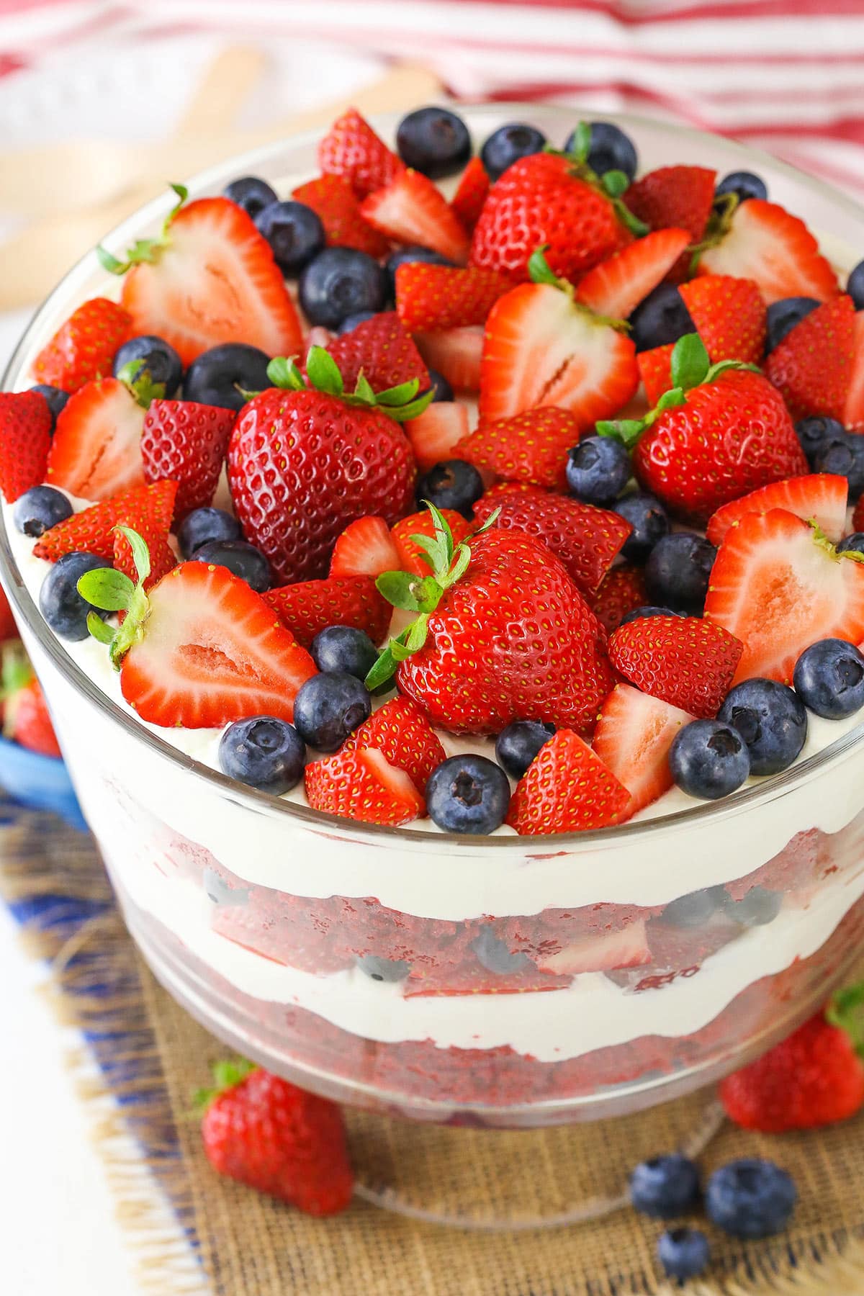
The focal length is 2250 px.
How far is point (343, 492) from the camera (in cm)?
44.1
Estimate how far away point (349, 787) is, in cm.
39.9
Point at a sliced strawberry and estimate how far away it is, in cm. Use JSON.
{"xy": [212, 654], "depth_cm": 41.8}
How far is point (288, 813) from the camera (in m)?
0.39
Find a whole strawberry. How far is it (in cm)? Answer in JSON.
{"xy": [319, 464], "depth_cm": 43.7}
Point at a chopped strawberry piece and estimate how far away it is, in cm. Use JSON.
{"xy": [794, 500], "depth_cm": 44.0}
